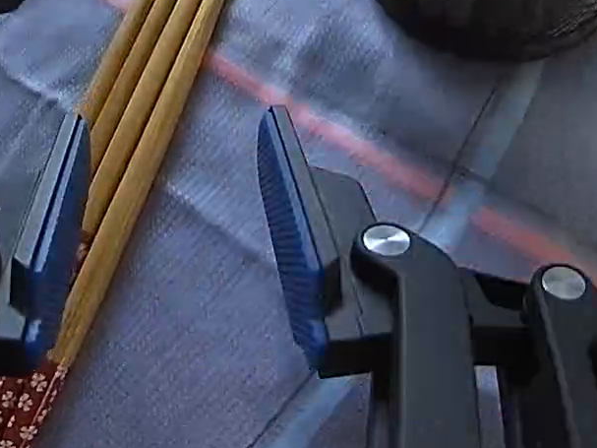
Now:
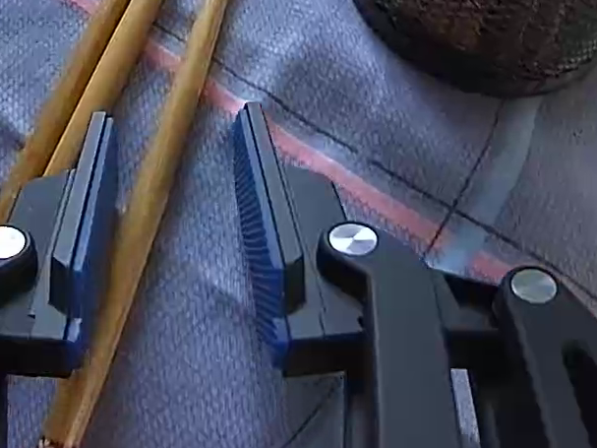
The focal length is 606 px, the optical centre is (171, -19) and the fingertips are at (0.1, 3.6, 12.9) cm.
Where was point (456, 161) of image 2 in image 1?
[458, 124]
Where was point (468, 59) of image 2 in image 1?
[468, 30]
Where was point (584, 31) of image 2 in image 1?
out of view
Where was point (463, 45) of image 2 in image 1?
[459, 17]
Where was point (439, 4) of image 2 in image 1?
out of view
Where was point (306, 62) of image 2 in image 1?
[321, 50]
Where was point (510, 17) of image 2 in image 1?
out of view
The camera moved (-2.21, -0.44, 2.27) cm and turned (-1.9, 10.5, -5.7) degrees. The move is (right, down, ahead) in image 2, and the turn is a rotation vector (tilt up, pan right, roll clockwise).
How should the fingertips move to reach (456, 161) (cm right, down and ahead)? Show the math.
Same point in image 1: (458, 124)
Lens distortion: significant, but it mostly cancels in the depth
With the camera's turn undone = (458, 124) rotated by (1.9, -10.5, 5.7) degrees = (317, 115)
Shift in x = 317 − 456 = -139 px
Pixels from centre = 317 − 171 = 146 px
Depth = (focal length × move right − pixels from centre × move ahead) / shift = (606 × (-2.21) − 146 × 2.27) / (-139) = (-1339.26 − 331.42) / (-139) = -1670.68 / (-139) = 12.0 cm
Right of the camera ≈ 6.4 cm
Down from the camera ≈ 4.0 cm
From the fingertips = (right, down, depth) − fingertips = (6.4, 4.0, 12.0) − (0.1, 3.6, 12.9) = (6.3, 0.4, -0.9) cm
Would the fingertips close on that exact spot? no
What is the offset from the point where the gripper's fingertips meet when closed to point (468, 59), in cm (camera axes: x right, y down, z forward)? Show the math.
Same point in image 1: (468, 30)
Lens distortion: significant, but it mostly cancels in the depth
With the camera's turn undone = (468, 30) rotated by (1.9, -10.5, 5.7) degrees = (335, 29)
Shift in x = 335 − 468 = -133 px
Pixels from centre = 335 − 171 = 164 px
Depth = (focal length × move right − pixels from centre × move ahead) / shift = (606 × (-2.21) − 164 × 2.27) / (-133) = (-1339.26 − 372.28) / (-133) = -1711.54 / (-133) = 12.9 cm
Right of the camera ≈ 7.0 cm
Down from the camera ≈ 1.8 cm
From the fingertips = (right, down, depth) − fingertips = (7.0, 1.8, 12.9) − (0.1, 3.6, 12.9) = (6.9, -1.8, 0.0) cm
Would the fingertips close on that exact spot? no
